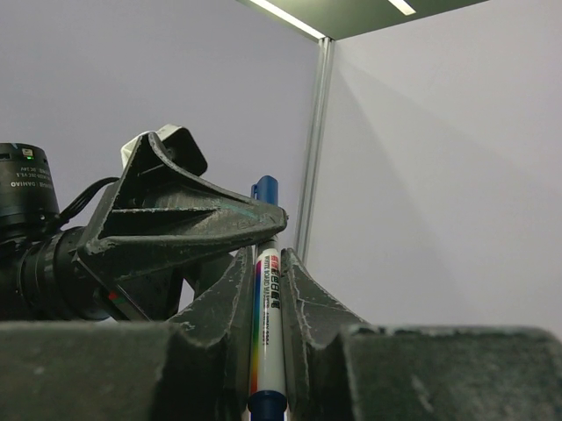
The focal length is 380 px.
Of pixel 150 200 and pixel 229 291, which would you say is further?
pixel 150 200

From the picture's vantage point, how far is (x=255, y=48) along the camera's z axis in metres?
0.85

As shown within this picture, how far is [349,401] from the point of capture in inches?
1.20

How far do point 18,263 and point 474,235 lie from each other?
2.318 ft

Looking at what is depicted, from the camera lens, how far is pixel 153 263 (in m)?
0.16

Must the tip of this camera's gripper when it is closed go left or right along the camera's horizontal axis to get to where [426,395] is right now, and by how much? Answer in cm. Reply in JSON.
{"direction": "right", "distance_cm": 1.7}

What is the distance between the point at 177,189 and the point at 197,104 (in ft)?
2.06

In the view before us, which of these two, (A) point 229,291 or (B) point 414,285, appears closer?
(A) point 229,291

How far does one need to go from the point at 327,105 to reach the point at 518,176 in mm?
471

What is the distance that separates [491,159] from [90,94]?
2.336 feet

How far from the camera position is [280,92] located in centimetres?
91.0

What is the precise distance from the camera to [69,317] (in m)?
0.21

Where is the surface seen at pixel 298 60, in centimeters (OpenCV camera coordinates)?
(4.2, -36.8, 93.3)

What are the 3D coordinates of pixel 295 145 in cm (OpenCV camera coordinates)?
(3.6, -16.5, 96.0)

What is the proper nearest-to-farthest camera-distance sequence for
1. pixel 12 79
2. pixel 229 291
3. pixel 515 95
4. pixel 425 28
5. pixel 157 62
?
pixel 229 291 → pixel 12 79 → pixel 515 95 → pixel 157 62 → pixel 425 28

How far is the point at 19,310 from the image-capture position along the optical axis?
0.21m

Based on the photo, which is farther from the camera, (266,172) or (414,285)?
(266,172)

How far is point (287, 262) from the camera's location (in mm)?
123

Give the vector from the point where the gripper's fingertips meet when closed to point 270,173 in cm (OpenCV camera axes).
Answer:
(-2.2, -10.7, 76.7)

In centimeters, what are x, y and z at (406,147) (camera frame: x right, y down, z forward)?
(26.3, -13.2, 80.6)

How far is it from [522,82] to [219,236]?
0.69 metres

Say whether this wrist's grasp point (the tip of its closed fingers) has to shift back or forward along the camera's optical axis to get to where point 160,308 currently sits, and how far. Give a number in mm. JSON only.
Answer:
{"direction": "forward", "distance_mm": 45}

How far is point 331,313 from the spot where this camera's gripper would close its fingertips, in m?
0.07

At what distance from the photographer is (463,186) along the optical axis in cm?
72.0

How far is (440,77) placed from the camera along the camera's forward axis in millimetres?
750

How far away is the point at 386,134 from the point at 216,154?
37.5 cm

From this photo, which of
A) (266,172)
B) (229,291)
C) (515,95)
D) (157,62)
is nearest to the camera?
(229,291)
